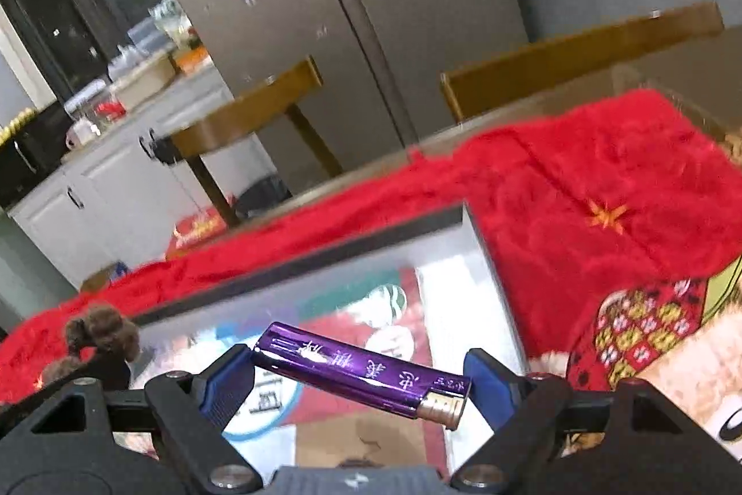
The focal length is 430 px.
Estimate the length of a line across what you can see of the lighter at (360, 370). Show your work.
True size ~ 1.7 cm
Endpoints: (352, 400), (367, 350)
Apparent size = sqrt((367 - 352)**2 + (400 - 350)**2) = 52 px
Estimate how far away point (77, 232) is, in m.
1.71
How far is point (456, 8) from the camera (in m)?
1.09
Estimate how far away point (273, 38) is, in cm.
108.2
